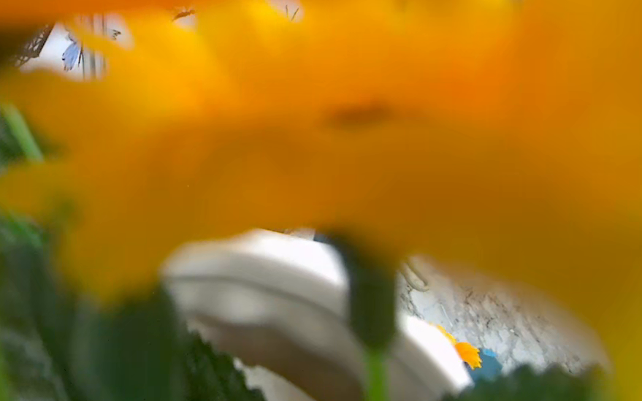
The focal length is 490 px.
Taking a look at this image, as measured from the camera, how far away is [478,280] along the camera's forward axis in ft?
0.216

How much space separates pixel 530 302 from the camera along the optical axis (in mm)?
64

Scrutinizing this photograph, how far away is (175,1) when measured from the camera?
0.179 feet

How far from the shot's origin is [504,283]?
64 millimetres

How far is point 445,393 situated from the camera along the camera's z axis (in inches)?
3.63

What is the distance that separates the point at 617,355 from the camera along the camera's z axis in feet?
0.197

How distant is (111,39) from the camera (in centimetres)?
5.6

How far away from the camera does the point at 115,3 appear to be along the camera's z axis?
49 mm
